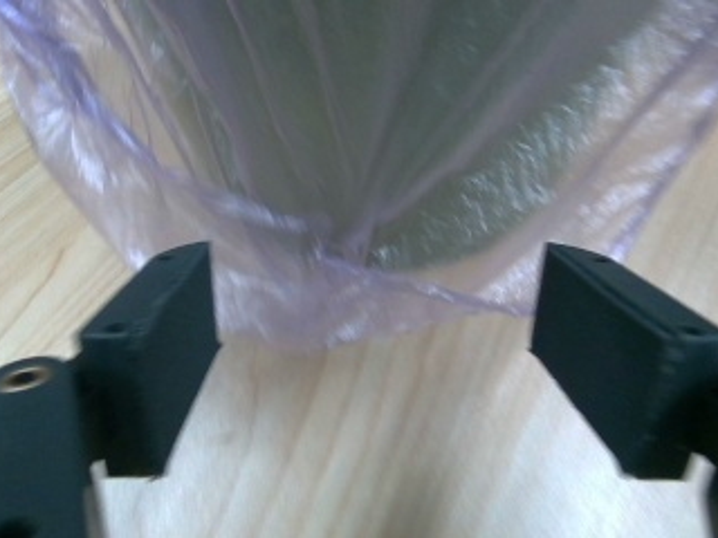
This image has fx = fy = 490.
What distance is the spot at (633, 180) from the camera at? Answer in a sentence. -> The camera is 187 mm from the spot at (633, 180).
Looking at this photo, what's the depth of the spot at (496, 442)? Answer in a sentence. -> It's 145 mm away.
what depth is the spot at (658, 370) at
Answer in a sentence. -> I'd estimate 69 mm.
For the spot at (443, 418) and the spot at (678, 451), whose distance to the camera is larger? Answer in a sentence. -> The spot at (443, 418) is further away.
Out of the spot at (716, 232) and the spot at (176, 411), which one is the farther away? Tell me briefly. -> The spot at (716, 232).
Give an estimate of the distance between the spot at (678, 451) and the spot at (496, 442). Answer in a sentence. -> My estimate is 78 mm.
